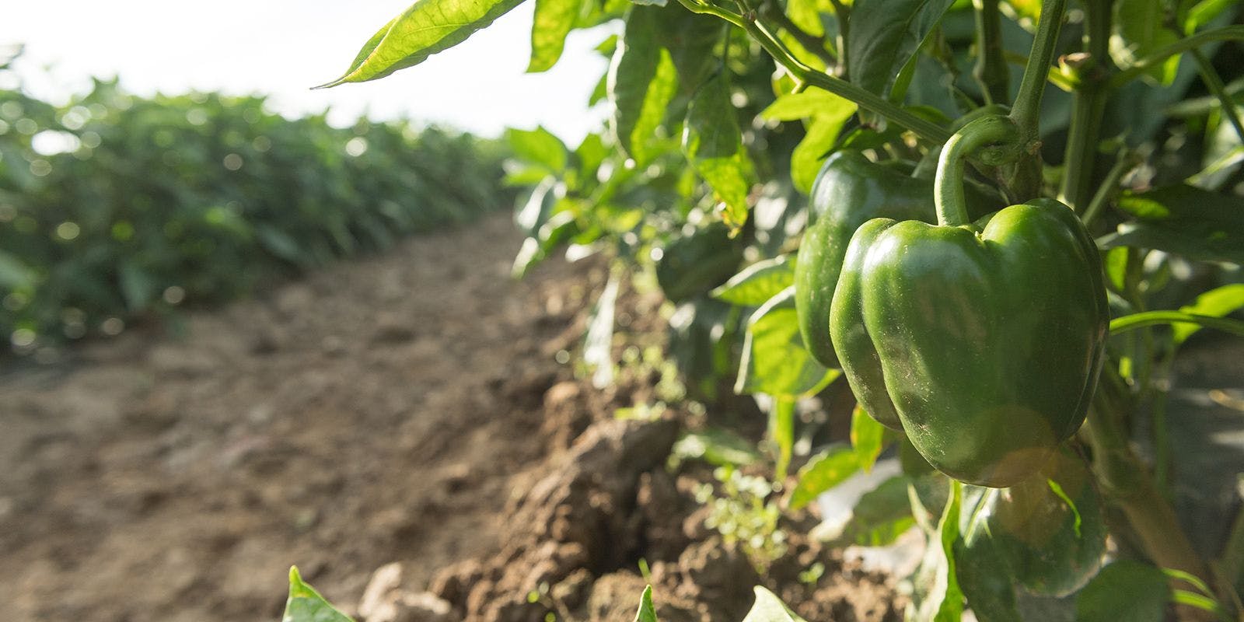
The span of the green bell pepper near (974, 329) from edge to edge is 8.9 centimeters.
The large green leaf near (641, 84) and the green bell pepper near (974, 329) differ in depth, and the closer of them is the green bell pepper.
